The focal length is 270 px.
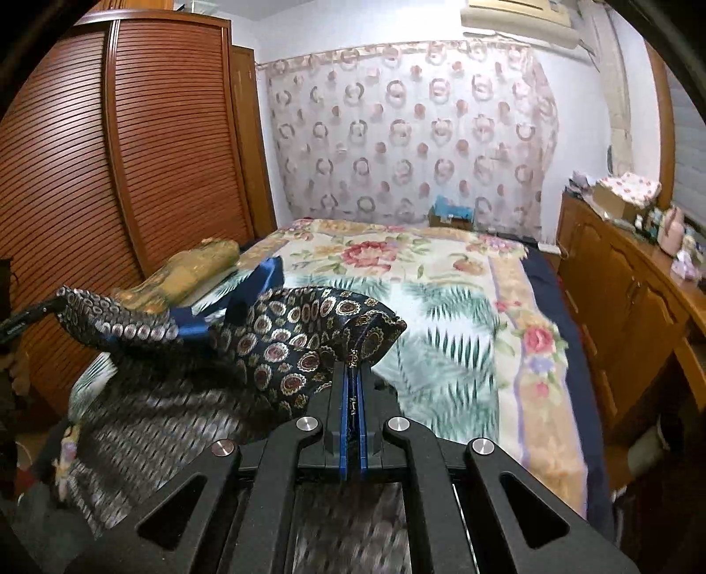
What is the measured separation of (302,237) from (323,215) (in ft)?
3.496

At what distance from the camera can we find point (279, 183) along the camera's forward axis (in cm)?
231.4

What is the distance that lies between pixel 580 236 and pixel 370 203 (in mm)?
1652

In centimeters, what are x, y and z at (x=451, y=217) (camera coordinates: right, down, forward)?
(71.8, -60.1, 179.8)

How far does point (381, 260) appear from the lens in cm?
112.3

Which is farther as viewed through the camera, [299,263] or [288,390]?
[299,263]

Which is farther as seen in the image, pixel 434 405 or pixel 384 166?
pixel 384 166

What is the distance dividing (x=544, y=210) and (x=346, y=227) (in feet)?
5.136

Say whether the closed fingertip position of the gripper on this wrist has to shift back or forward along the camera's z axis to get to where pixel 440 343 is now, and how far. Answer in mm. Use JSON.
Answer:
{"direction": "forward", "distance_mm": 173}

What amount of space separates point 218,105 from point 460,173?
5.530 ft

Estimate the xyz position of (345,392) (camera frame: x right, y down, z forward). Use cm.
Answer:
(-0.2, 3.3, 9.4)

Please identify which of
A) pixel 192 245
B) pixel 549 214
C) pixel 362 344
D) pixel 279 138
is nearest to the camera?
pixel 362 344

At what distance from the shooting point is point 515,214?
1.742 metres

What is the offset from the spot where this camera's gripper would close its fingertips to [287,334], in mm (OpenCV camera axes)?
(-35, -19, 13)

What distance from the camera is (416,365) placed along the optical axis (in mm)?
279

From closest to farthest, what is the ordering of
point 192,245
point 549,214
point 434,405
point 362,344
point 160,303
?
point 362,344, point 434,405, point 160,303, point 192,245, point 549,214

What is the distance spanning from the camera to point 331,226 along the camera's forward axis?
150.9 centimetres

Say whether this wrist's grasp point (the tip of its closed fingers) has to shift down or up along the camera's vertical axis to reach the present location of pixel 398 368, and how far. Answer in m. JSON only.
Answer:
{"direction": "down", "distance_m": 0.033}

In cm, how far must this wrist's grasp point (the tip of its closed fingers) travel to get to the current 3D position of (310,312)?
3.9

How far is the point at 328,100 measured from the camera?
69.30 inches

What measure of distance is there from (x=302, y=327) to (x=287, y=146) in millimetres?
2452

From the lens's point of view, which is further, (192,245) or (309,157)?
(309,157)

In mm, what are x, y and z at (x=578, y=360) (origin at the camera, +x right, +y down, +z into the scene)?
(640, 167, 557)

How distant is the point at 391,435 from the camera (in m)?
0.073

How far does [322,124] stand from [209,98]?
1157mm

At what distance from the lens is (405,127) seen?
1729mm

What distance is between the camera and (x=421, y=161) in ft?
6.029
